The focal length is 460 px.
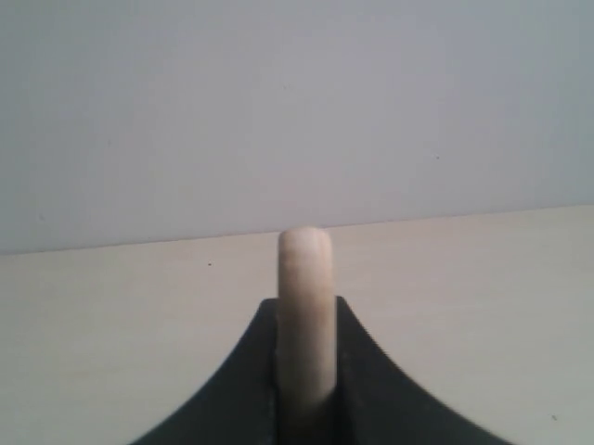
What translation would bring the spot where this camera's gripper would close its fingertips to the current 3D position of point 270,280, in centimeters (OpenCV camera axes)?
(-2.7, 4.3, 34.5)

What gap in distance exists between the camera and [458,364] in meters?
0.352

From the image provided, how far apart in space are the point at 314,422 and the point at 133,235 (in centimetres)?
49.8

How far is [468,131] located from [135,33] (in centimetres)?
36.7

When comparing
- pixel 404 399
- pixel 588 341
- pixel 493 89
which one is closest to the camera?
pixel 404 399

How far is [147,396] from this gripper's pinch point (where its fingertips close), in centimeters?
27.1

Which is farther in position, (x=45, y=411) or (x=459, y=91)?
(x=459, y=91)

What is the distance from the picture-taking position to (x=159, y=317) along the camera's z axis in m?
0.423

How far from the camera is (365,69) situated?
1.570 feet

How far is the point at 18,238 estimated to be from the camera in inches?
20.94

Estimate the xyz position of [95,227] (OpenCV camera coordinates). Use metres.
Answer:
(-0.232, 0.027, 0.534)

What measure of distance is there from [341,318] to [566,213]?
0.553 metres

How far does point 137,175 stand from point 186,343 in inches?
8.27

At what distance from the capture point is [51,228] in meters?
0.530

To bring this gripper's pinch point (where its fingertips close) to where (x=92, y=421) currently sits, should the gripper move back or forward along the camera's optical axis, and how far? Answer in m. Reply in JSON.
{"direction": "forward", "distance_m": 0.205}

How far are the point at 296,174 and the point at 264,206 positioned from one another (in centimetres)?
5.4

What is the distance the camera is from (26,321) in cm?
42.8

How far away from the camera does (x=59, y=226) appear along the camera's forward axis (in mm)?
530

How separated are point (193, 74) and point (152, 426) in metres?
0.323

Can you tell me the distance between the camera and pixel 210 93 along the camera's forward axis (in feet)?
1.568

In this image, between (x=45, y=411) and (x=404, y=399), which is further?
(x=45, y=411)

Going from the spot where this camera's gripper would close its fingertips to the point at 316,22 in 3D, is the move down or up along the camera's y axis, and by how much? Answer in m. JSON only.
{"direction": "up", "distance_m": 0.214}

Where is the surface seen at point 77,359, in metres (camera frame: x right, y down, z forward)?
(-0.179, 0.128, 0.381)

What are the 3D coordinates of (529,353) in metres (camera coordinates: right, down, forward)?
(0.182, 0.116, 0.360)

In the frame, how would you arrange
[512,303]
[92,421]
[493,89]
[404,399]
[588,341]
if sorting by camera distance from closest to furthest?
[404,399], [92,421], [588,341], [512,303], [493,89]

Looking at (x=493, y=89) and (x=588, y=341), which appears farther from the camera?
(x=493, y=89)

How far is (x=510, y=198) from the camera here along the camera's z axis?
0.566m
